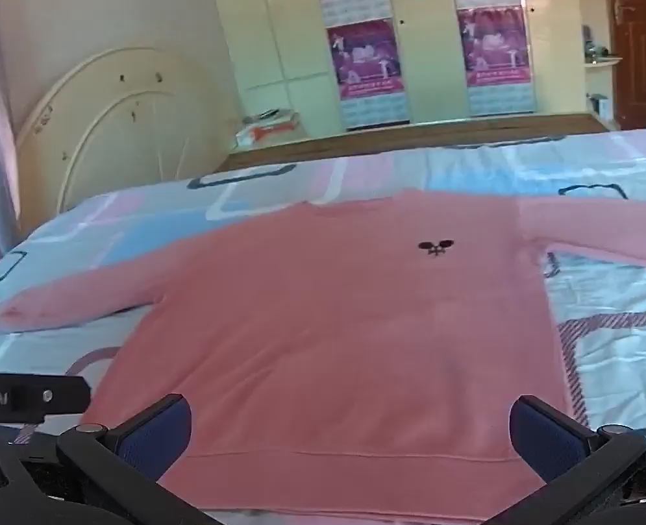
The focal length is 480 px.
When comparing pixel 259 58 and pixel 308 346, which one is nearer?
pixel 308 346

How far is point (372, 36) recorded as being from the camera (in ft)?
8.504

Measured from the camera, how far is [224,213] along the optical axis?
2.854 ft

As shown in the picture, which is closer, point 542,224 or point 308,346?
point 308,346

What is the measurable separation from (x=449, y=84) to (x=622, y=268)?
2.448 metres

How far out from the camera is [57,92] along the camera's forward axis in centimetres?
135.8

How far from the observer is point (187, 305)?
628 millimetres

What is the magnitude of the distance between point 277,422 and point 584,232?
0.444m

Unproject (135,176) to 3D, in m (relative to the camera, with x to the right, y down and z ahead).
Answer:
(-0.735, -0.338, 1.769)

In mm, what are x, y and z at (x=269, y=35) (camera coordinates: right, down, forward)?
(-337, -1378, 2691)

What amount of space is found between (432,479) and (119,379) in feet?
1.233

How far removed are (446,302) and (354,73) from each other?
98.63 inches

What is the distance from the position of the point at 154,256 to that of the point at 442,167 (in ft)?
1.713

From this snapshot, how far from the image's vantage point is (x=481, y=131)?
6.791 ft

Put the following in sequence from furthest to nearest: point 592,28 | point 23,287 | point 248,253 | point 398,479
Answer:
1. point 592,28
2. point 23,287
3. point 248,253
4. point 398,479

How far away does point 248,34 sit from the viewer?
270.2 centimetres

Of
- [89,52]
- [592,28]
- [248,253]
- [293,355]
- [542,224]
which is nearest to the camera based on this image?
[293,355]

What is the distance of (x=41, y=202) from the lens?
1.286 m

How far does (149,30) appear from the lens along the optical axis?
6.418ft

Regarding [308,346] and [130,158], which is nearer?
[308,346]

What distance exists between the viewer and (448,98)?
8.847 feet

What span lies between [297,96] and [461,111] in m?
1.004

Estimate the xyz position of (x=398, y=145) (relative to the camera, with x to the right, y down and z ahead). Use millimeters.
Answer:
(338, -538, 2141)
